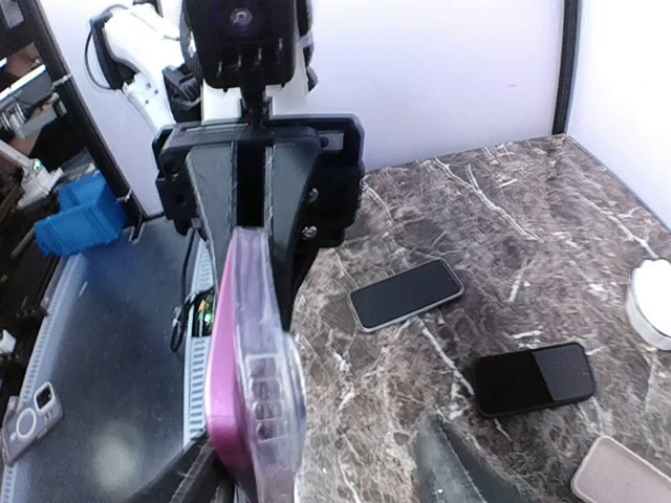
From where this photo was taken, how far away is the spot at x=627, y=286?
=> The spot at x=627, y=286 is at a depth of 39.6 centimetres.
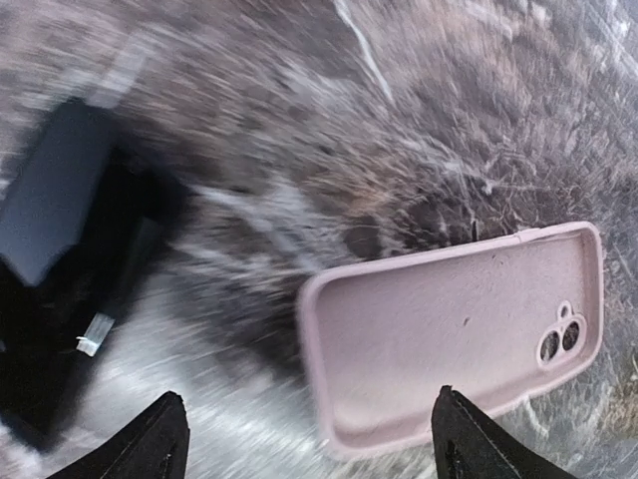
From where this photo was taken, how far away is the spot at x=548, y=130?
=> The spot at x=548, y=130 is at a depth of 13.5 centimetres.
